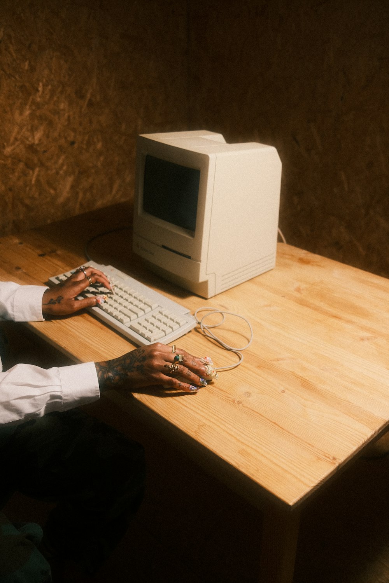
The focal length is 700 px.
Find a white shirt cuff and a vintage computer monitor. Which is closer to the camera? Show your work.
White shirt cuff: at (79, 384), depth ≈ 128.9 cm
Vintage computer monitor: at (205, 208), depth ≈ 147.3 cm
Comparison: 128.9 < 147.3
Answer: white shirt cuff
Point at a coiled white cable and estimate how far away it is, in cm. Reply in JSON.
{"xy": [217, 339], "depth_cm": 141.0}
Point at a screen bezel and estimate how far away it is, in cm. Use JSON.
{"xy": [204, 199], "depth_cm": 146.6}
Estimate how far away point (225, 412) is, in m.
1.237
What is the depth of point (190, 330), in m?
1.440
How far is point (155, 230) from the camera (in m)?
1.619
